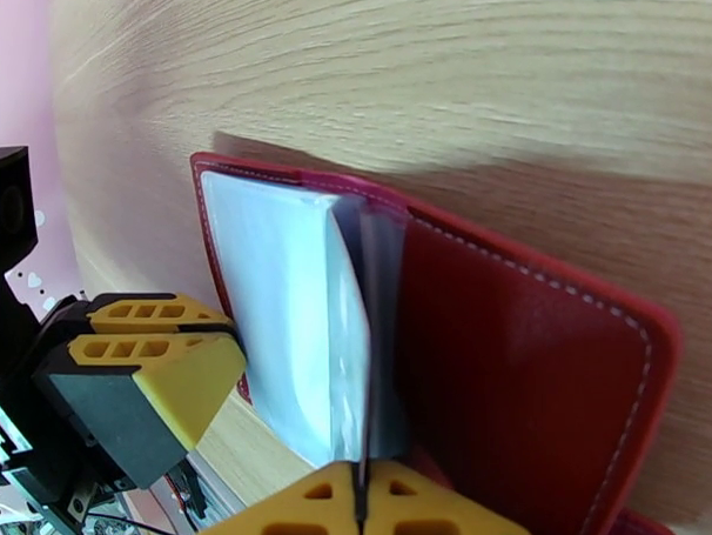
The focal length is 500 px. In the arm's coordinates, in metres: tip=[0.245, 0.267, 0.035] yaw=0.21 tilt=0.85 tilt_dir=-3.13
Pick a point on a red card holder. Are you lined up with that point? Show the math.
Red card holder: pixel (537, 369)
Where the gripper would land if it went straight down: (446, 431)
Offset right in the image: about 0.019 m
Offset up in the image: about 0.027 m
Image right, in the arm's axes = (cos(yaw), sin(yaw)) = (cos(0.21), sin(0.21)) = (0.978, 0.208)
Image up, in the arm's axes = (-sin(yaw), cos(yaw)) = (-0.208, 0.978)
Move = offset right * image right + offset up * image up = 0.019 * (0.978, 0.208) + 0.027 * (-0.208, 0.978) = (0.013, 0.030) m
Goal = tip + move = (0.245, 0.267) + (0.013, 0.030) = (0.258, 0.297) m
Length of the move = sqrt(0.013^2 + 0.030^2) = 0.033 m
Lined up (within 0.02 m)? 0.033 >= 0.02, so no
